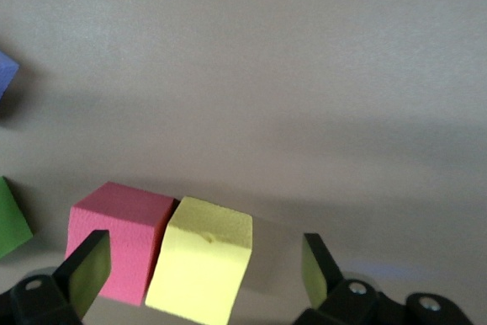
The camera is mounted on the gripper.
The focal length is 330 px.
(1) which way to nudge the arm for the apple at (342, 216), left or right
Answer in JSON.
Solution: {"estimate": null}
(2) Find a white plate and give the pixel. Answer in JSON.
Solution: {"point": null}
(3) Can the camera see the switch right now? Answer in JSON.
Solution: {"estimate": false}
